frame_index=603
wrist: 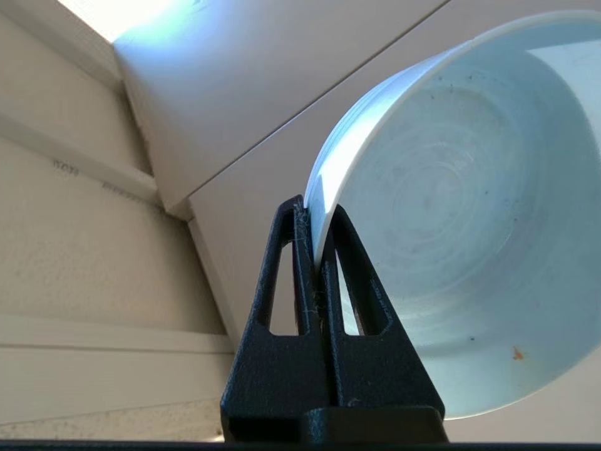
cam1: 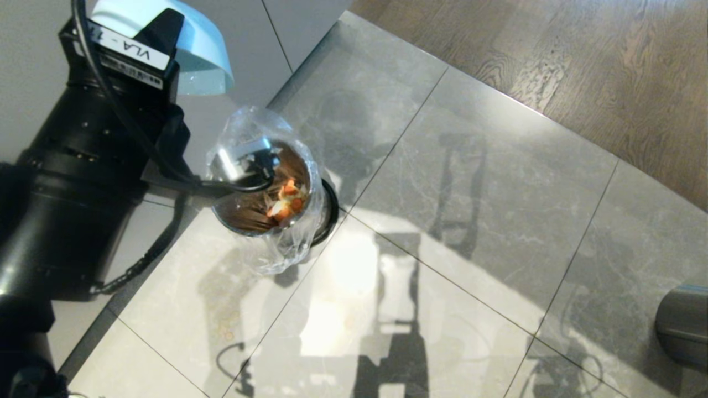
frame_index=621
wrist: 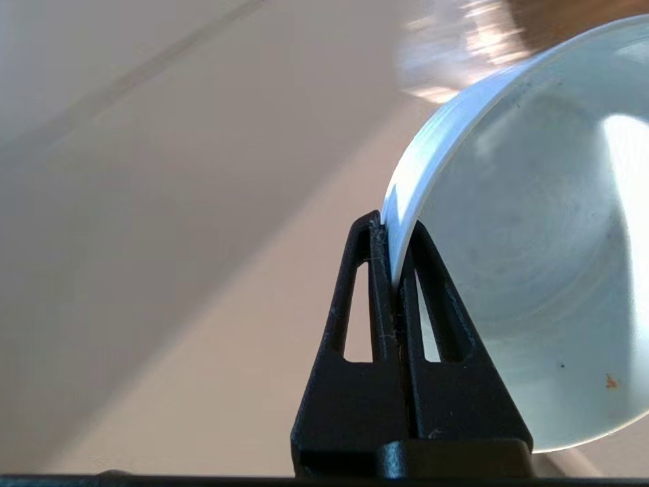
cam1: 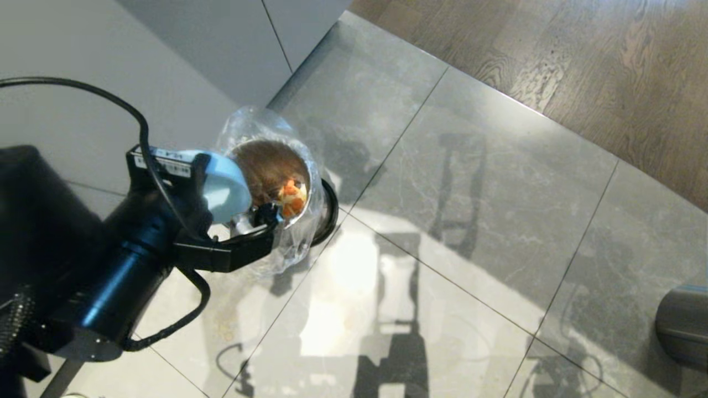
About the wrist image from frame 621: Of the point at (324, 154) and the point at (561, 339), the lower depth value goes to the point at (561, 339).
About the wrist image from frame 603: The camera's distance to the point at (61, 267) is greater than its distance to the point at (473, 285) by 12.2 centimetres.
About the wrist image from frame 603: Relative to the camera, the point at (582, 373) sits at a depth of 27.8 centimetres.
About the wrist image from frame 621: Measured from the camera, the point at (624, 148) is 17.1 centimetres away.
